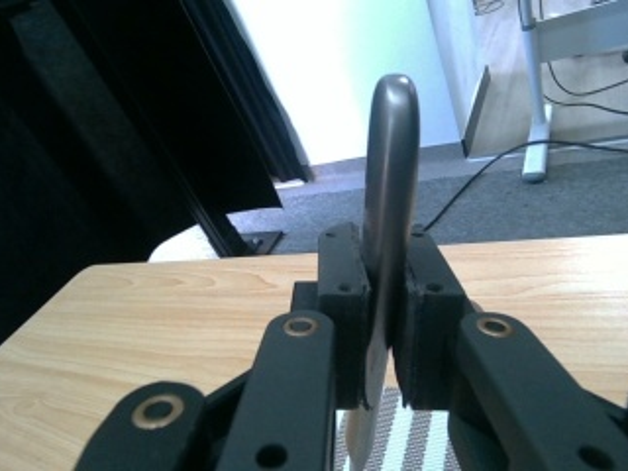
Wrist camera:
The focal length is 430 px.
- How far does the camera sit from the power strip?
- power strip not found
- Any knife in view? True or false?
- true
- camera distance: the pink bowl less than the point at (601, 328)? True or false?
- no pink bowl in view
